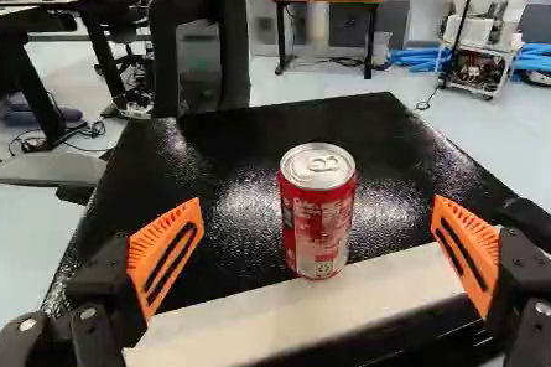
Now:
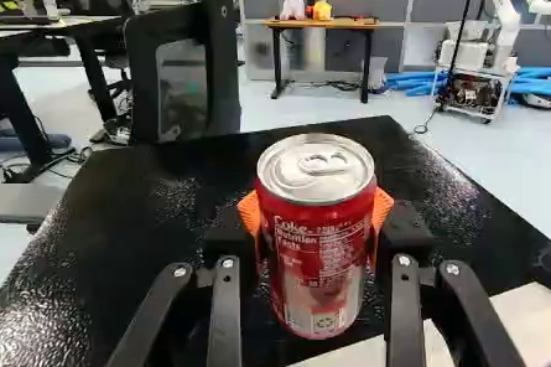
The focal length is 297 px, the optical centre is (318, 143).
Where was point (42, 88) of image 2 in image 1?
[49, 63]
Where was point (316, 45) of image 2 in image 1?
[320, 19]
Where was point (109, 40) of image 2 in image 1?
[115, 15]
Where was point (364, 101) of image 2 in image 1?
[367, 77]
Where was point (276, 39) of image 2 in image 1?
[280, 13]
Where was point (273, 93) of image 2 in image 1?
[276, 69]
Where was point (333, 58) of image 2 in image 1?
[337, 33]
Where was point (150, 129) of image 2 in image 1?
[170, 104]
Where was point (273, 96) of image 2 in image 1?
[277, 71]
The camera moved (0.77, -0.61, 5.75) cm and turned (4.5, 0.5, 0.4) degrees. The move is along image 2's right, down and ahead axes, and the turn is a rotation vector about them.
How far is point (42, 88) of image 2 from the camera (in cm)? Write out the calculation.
Same point in image 1: (49, 63)
Lens distortion: too large to triangulate
Depth by eye ≈ 309.2 cm
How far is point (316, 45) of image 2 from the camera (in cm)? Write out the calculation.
Same point in image 1: (320, 19)
Lens distortion: small
Corrected for the turn = (320, 19) rotated by (-4.5, -0.5, -0.4) degrees = (317, 46)
Parallax in x = 317 − 316 = 1 px, too small to triangulate
Depth by eye ≈ 319.3 cm
